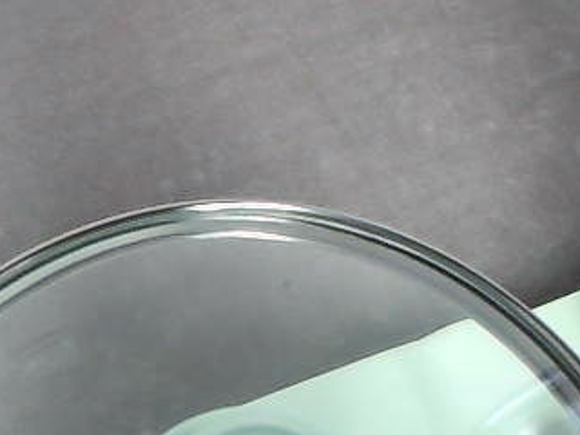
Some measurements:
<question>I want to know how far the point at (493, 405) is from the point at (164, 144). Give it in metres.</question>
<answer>about 0.31 m</answer>
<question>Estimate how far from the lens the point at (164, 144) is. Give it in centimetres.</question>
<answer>about 48 cm</answer>
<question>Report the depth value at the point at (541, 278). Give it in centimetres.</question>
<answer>about 44 cm</answer>
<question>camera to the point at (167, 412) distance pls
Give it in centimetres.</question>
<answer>about 16 cm</answer>
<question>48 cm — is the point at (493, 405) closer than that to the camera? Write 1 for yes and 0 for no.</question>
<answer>1</answer>
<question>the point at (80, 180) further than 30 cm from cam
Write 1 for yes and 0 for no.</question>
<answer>1</answer>
